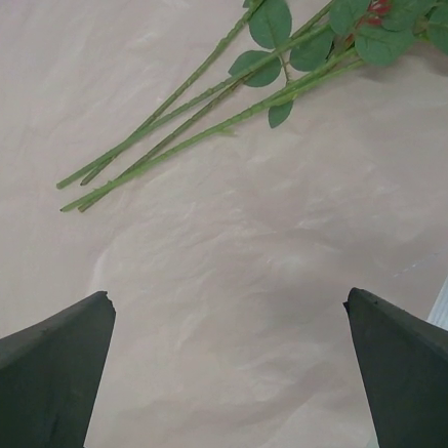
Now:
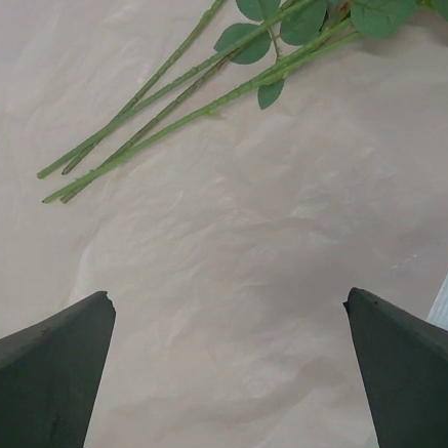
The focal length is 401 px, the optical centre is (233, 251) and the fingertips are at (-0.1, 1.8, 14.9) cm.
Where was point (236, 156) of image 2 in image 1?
[247, 170]
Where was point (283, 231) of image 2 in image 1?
[289, 241]
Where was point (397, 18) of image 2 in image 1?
[397, 49]
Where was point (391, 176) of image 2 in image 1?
[391, 192]
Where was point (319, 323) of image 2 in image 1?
[321, 329]
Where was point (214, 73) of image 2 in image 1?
[228, 94]
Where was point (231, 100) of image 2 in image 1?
[244, 118]
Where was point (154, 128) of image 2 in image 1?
[170, 143]
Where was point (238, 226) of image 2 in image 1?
[247, 235]
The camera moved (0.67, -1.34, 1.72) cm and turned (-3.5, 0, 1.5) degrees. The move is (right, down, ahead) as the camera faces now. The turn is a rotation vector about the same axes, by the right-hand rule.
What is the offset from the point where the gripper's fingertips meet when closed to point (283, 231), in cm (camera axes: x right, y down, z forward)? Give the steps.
Match in image 1: (289, 241)
Lens distortion: small
Without the rotation = (289, 241) rotated by (3.5, 0, -1.5) degrees = (289, 215)
Shift in y = 215 - 231 = -16 px
Pixels from centre = 215 - 251 = -36 px
Depth = (focal length · move down - pixels from centre · move ahead) / shift = (401 · (-1.34) - (-36) · 1.72) / (-16) = (-537.34 - (-61.92)) / (-16) = -475.42 / (-16) = 29.7 cm
Right of the camera = (x - centre x) · depth / focal length = (283 - 233) · 29.7 / 401 = 3.7 cm
Down from the camera = (y - centre y) · depth / focal length = (231 - 251) · 29.7 / 401 = -1.5 cm
Offset = (right, down, depth) - fingertips = (3.7, -1.5, 29.7) - (-0.1, 1.8, 14.9) = (3.8, -3.3, 14.8) cm
Would the fingertips close on that exact spot? no
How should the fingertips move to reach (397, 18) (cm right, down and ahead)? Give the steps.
Match in image 1: (397, 49)
Lens distortion: small
Without the rotation = (397, 49) rotated by (3.5, 0, -1.5) degrees = (397, 13)
Shift in y = 13 - 18 = -5 px, too small to triangulate
Estimated depth ≈ 23.6 cm
Right of the camera ≈ 9.7 cm
Down from the camera ≈ -13.9 cm
Offset = (right, down, depth) - fingertips = (9.7, -13.9, 23.6) - (-0.1, 1.8, 14.9) = (9.8, -15.7, 8.7) cm
Would the fingertips close on that exact spot? no
